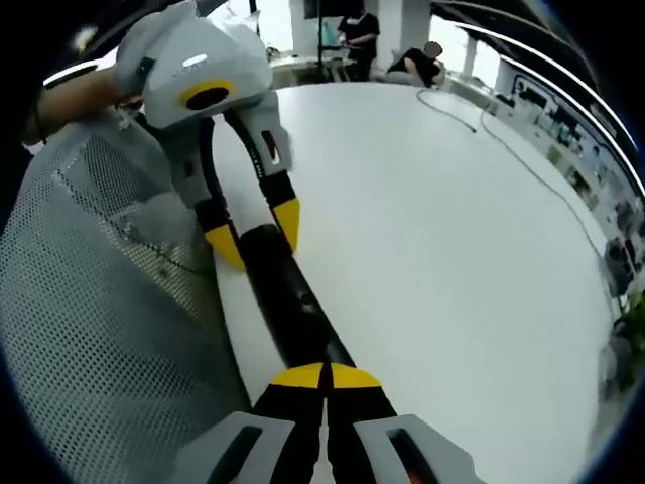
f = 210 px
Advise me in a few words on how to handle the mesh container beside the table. Avoid snagging the mesh.
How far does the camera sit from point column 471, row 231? 202mm
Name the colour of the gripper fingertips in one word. Yellow
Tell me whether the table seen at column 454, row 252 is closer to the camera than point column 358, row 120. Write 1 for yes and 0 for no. 1
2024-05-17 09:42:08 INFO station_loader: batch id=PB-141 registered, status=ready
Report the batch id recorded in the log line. The batch id recorded in the log line is PB-141.
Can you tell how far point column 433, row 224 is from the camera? 206mm
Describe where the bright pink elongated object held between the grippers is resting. The elongated object between the grippers is black, not pink, and it is at the edge of the table.
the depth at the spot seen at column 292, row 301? 147mm
